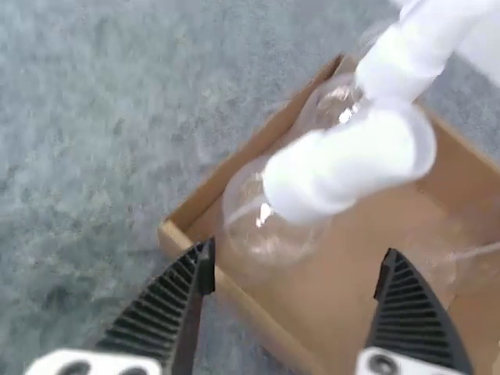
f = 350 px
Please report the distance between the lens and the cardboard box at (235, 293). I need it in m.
around 0.154 m
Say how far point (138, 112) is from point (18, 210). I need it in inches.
around 3.5 in
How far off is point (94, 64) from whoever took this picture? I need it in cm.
around 23.8 cm
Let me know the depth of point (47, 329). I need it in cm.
around 17.6 cm
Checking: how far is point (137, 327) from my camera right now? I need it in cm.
around 8.8 cm
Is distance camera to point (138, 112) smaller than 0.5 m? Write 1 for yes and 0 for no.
1
